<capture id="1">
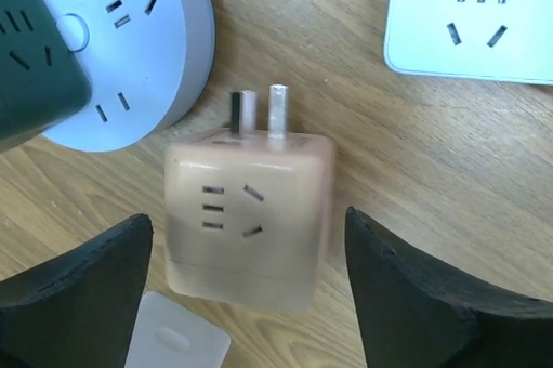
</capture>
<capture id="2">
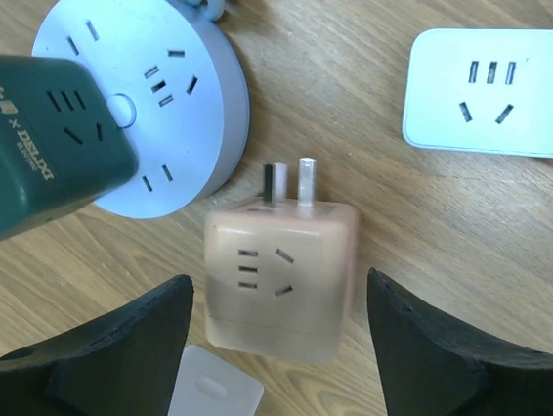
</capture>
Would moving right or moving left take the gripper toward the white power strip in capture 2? right
